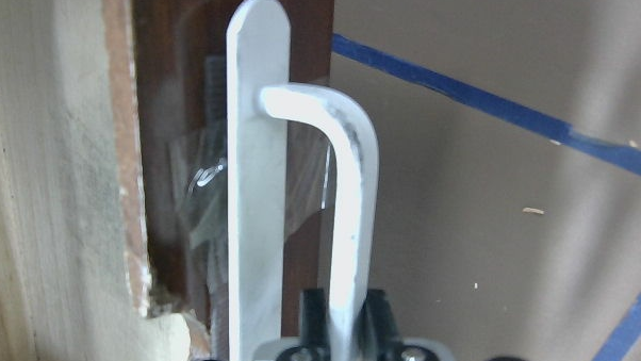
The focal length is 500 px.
Q1. Depth to the handle at (348, 219), please.
A1. ~0.125 m.

Q2. wrist view, fingers at the handle at (348, 219), up or down?
A2. Up.

